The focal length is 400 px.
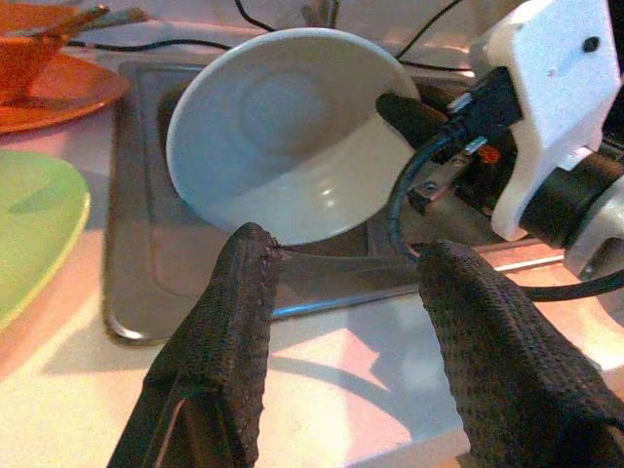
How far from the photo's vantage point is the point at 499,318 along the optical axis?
0.067 meters

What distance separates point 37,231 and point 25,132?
0.144 m

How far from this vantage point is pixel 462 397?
77 millimetres

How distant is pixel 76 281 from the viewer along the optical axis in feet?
0.608

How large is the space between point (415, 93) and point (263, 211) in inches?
4.59

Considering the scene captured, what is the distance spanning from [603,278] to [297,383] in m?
0.130

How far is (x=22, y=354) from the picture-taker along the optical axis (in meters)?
0.155

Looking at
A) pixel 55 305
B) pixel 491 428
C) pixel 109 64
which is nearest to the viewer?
pixel 491 428

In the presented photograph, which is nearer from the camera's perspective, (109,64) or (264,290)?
(264,290)

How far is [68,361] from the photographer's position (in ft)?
0.510

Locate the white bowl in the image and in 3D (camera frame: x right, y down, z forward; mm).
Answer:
(283, 132), at (-22, -76, 269)

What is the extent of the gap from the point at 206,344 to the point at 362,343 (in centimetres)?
13.4

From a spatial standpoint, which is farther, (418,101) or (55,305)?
(418,101)

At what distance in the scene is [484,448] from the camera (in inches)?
2.71

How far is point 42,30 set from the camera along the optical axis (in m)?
0.269

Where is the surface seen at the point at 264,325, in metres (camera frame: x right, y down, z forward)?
(-0.011, 0.017, 0.082)

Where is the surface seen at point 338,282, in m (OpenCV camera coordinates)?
(0.012, 0.021, 0.210)

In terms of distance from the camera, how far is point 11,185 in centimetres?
21.9
